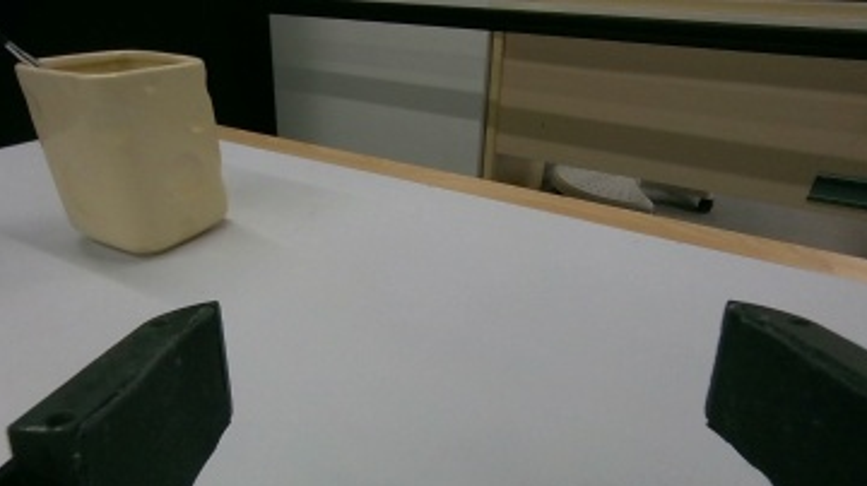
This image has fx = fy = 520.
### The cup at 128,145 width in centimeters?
10.0 cm

